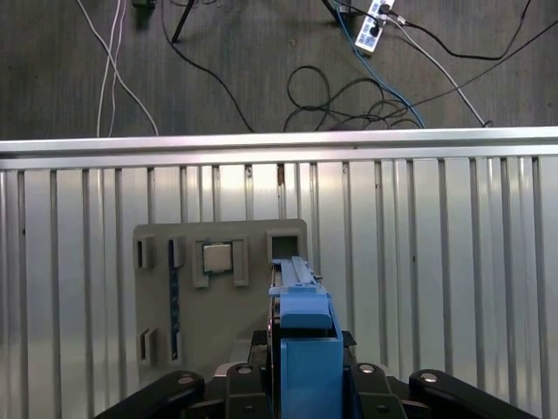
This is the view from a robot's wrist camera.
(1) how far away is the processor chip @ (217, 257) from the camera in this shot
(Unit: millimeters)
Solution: Around 405 mm.
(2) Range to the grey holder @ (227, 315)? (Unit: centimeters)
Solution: Around 41.2 cm.
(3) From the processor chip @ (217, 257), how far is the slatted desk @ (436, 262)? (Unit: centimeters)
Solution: Around 26.8 cm.
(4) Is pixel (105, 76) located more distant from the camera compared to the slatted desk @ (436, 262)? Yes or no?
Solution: Yes.
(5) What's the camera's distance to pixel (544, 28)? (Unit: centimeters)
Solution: Around 131.3 cm.
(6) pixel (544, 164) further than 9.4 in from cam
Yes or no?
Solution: Yes.
